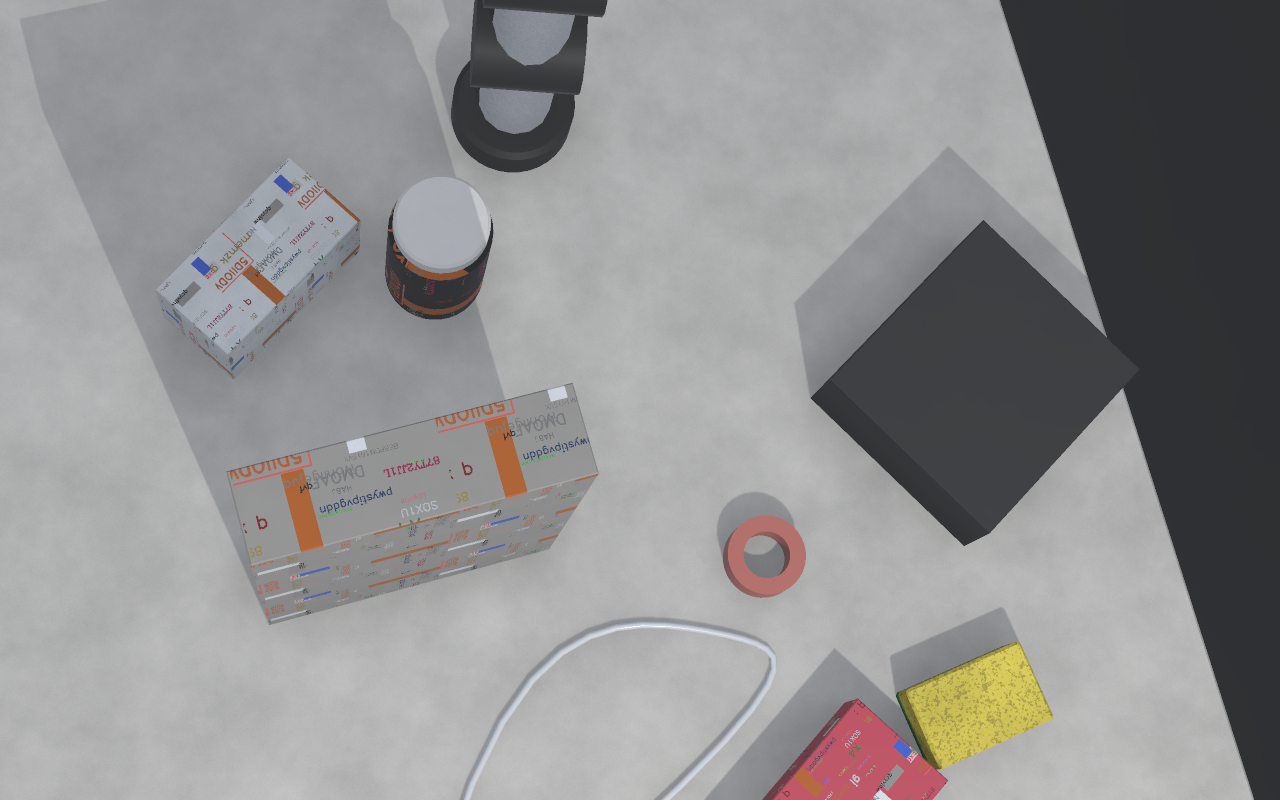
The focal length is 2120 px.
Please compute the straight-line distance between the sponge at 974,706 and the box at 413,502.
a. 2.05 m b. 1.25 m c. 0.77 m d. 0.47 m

d. 0.47 m

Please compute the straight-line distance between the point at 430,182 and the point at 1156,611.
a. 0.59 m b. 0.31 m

a. 0.59 m

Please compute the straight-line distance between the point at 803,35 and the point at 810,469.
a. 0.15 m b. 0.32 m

b. 0.32 m

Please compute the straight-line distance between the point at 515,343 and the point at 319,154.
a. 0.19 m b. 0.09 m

a. 0.19 m

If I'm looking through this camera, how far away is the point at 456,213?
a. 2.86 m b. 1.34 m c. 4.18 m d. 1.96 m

b. 1.34 m

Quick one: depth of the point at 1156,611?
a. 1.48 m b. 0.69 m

a. 1.48 m

